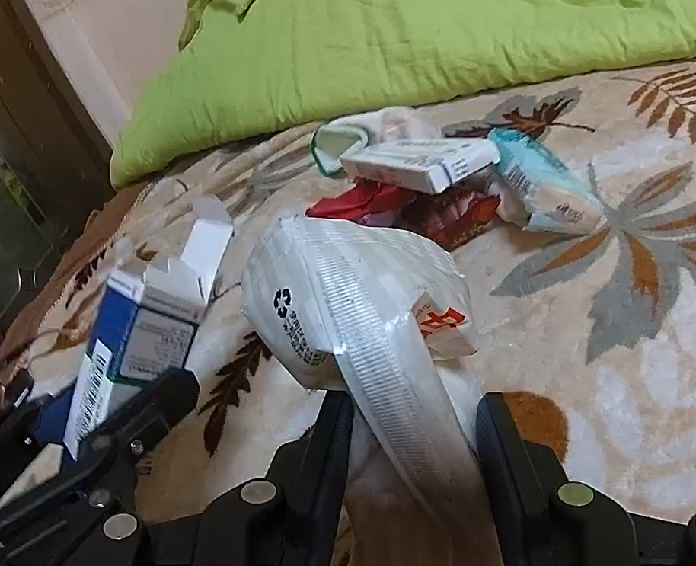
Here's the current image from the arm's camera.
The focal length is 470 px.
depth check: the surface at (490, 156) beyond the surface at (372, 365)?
yes
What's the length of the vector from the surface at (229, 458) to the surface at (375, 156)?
Roughly 19.7 cm in a straight line.
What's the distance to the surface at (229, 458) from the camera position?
Estimated at 22.3 cm.
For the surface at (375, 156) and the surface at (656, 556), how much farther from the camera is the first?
Approximately 23.1 cm.
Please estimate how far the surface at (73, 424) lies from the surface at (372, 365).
They're about 13.9 cm apart.
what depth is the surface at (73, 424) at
The depth is 15.7 cm.
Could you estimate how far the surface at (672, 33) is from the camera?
I'd say 31.8 cm.
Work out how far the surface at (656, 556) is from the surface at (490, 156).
Roughly 22.5 cm in a straight line.
